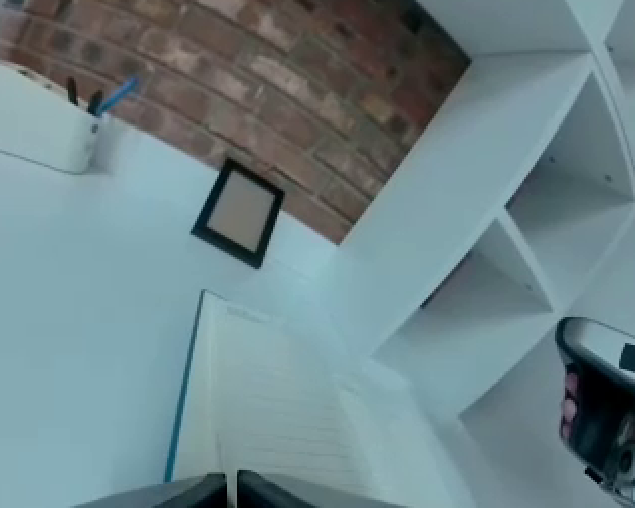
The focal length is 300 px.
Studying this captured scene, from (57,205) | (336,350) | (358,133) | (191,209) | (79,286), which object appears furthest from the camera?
(358,133)

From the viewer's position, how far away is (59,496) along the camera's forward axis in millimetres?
69

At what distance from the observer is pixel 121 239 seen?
0.874ft

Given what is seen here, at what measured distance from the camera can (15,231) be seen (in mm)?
171

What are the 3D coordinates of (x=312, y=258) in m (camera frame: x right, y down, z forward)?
(-0.008, 0.007, 0.561)

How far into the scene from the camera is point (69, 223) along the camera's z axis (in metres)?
0.230

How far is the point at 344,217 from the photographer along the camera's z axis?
2.092 ft

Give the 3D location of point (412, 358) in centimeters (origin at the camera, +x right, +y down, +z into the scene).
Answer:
(19.3, 19.5, 58.8)

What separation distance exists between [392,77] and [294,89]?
0.597 feet

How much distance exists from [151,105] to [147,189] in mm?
157

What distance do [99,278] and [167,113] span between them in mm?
381

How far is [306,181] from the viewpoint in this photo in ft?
1.923

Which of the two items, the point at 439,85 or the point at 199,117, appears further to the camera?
the point at 439,85

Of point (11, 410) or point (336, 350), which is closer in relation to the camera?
point (11, 410)

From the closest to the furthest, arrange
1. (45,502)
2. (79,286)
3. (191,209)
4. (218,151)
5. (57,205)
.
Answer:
(45,502) < (79,286) < (57,205) < (191,209) < (218,151)

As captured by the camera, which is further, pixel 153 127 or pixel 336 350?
pixel 153 127

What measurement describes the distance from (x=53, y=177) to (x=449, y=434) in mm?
646

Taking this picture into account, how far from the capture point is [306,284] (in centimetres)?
53.4

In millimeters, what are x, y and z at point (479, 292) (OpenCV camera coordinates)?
(318, 63, 602)

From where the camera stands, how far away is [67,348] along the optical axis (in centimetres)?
13.2

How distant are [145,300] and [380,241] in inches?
13.82

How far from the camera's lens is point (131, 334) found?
17.8 cm

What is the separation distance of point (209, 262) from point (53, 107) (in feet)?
0.893
